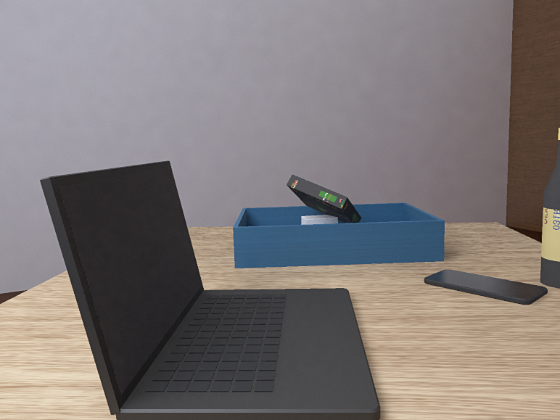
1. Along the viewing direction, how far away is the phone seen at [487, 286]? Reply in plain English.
27.0 inches.
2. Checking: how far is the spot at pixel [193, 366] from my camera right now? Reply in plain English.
Maybe 18.1 inches.
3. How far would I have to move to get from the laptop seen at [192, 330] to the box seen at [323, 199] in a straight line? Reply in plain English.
Close to 17.4 inches.
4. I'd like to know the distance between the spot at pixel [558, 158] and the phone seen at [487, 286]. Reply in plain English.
That's roughly 8.4 inches.
